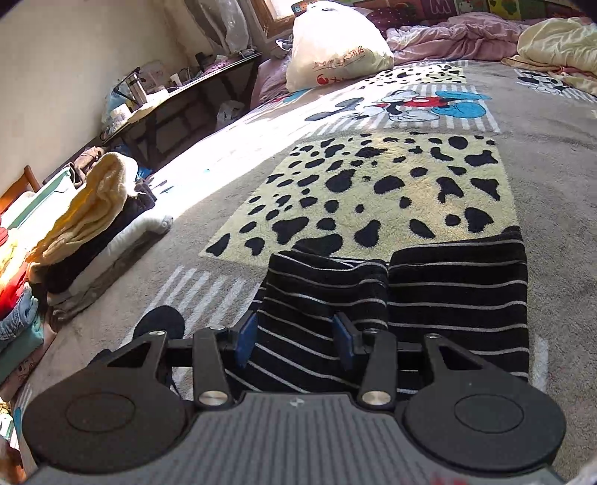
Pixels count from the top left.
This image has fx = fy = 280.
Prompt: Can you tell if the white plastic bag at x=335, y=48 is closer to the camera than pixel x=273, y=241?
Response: Nope

